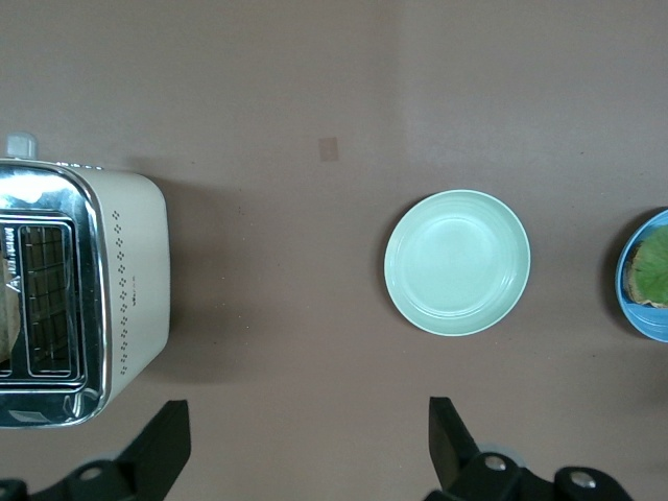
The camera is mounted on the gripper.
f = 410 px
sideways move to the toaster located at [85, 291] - 0.22 m left
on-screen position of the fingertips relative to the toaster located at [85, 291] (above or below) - below
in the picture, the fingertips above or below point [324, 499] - above
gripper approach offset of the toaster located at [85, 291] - 0.20 m
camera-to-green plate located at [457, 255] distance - 0.55 m
